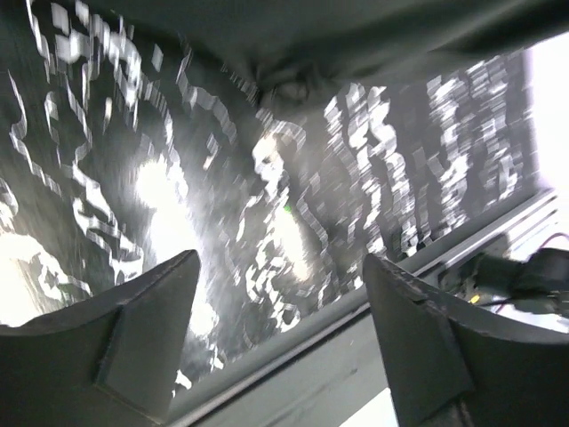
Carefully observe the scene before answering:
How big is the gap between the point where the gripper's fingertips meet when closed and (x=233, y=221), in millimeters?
196

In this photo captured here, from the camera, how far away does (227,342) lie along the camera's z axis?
0.345 m

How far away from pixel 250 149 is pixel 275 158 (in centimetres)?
2.9

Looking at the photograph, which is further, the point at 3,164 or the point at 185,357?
the point at 185,357

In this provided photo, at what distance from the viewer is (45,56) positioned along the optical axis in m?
0.249

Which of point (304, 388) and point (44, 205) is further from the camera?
point (304, 388)

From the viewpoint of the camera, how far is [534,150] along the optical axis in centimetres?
65.1

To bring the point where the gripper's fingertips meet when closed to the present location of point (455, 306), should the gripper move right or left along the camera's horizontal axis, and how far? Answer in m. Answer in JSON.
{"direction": "right", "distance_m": 0.046}

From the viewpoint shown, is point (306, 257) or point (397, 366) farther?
point (306, 257)

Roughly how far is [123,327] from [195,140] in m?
0.251

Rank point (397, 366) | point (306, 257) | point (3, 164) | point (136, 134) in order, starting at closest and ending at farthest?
1. point (397, 366)
2. point (3, 164)
3. point (136, 134)
4. point (306, 257)

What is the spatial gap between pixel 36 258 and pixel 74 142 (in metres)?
0.091

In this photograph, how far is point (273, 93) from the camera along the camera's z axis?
0.342m

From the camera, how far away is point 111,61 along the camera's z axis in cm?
27.1

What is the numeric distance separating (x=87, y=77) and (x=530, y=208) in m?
0.746

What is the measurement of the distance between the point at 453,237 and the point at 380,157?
211 mm

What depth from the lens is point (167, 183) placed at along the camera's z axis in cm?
30.2

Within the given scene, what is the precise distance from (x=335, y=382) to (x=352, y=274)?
134 millimetres

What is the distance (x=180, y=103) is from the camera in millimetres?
302

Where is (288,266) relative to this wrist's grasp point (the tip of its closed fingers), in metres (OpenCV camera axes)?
(0.005, 0.034, 0.227)

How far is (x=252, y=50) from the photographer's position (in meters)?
0.294

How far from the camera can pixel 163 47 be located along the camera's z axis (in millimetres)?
290

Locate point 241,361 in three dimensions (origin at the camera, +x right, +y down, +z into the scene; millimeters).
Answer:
(-46, 150, 357)

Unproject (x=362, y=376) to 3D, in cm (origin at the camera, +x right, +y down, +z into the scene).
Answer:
(10.0, 20.8, 44.8)

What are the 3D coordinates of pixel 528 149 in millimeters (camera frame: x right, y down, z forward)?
(452, -125, 638)

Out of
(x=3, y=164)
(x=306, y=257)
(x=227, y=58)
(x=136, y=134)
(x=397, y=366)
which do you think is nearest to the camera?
(x=397, y=366)

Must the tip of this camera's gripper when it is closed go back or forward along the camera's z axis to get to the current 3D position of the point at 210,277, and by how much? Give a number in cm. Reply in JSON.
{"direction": "forward", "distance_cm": 18.1}
